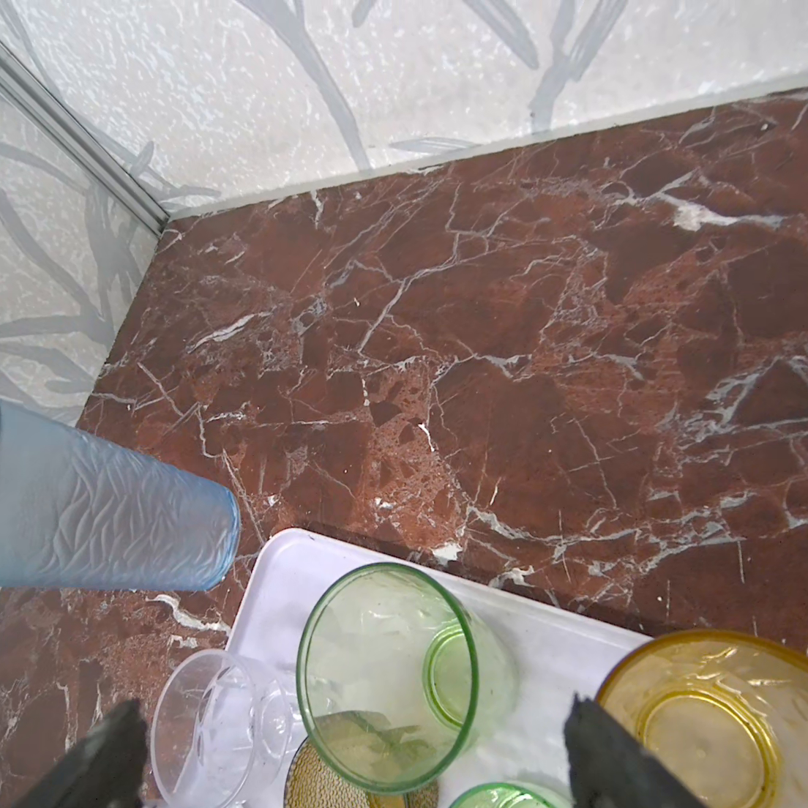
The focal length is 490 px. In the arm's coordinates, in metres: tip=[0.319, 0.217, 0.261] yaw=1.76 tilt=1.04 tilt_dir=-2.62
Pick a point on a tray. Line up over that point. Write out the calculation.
Tray: pixel (566, 648)
Spot straight below the gripper: (560, 726)
Error right in the picture ≈ 0.010 m
Error up in the picture ≈ 0.039 m
Picture right, in the arm's axes = (cos(yaw), sin(yaw)) = (cos(1.76), sin(1.76)) = (-0.188, 0.982)
Picture up, in the arm's axes = (-sin(yaw), cos(yaw)) = (-0.982, -0.188)
Move = error right * picture right + error up * picture up = 0.010 * (-0.188, 0.982) + 0.039 * (-0.982, -0.188) = (-0.040, 0.002) m
New position = tip + move = (0.319, 0.217) + (-0.040, 0.002) = (0.279, 0.219) m
Length of the move = sqrt((-0.040)^2 + 0.002^2) = 0.040 m
Lined up before the move (within 0.02 m)? 0.040 >= 0.02, so no
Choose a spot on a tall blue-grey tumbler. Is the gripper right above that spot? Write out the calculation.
Tall blue-grey tumbler: pixel (77, 517)
Spot straight below the gripper: (560, 726)
Error right in the picture ≈ -0.176 m
Error up in the picture ≈ 0.082 m
Picture right, in the arm's axes = (cos(yaw), sin(yaw)) = (cos(1.76), sin(1.76)) = (-0.188, 0.982)
Picture up, in the arm's axes = (-sin(yaw), cos(yaw)) = (-0.982, -0.188)
Move = error right * picture right + error up * picture up = -0.176 * (-0.188, 0.982) + 0.082 * (-0.982, -0.188) = (-0.047, -0.188) m
New position = tip + move = (0.319, 0.217) + (-0.047, -0.188) = (0.272, 0.029) m
Length of the move = sqrt((-0.047)^2 + (-0.188)^2) = 0.194 m
Lined up (within 0.02 m)? 0.194 >= 0.02, so no
